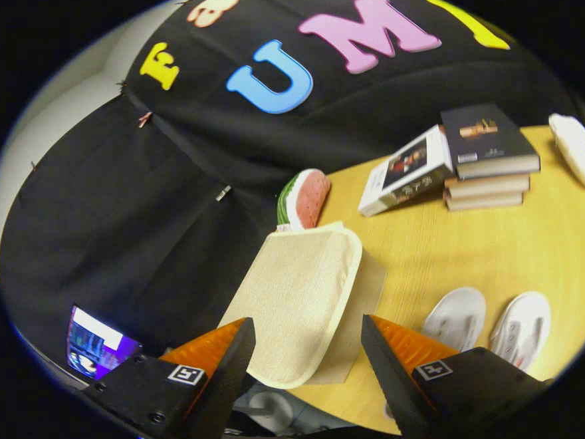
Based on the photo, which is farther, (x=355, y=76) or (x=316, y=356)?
(x=355, y=76)

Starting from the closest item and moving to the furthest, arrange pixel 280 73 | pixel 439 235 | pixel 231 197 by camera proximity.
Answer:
pixel 439 235
pixel 280 73
pixel 231 197

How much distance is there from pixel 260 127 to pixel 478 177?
0.813 metres

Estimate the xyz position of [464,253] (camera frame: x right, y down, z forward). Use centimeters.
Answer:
(28.9, 6.2, 28.1)

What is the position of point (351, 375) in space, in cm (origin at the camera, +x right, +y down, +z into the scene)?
(9.4, 29.9, 26.5)

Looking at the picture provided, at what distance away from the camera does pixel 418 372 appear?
0.173ft

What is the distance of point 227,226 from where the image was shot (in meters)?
1.093

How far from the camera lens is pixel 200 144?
100.8 centimetres

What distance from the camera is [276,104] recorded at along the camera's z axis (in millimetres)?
723

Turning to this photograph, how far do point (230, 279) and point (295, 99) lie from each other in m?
0.962

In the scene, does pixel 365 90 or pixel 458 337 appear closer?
pixel 458 337

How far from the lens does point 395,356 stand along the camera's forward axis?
0.249 feet

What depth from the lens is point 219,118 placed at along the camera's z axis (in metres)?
0.850

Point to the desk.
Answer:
[516, 251]

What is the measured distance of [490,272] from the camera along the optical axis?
0.221 metres

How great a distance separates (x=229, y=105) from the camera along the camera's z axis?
2.595 feet

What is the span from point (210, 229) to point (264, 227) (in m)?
0.293

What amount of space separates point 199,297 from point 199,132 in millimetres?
926

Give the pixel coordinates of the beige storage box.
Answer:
[304,298]
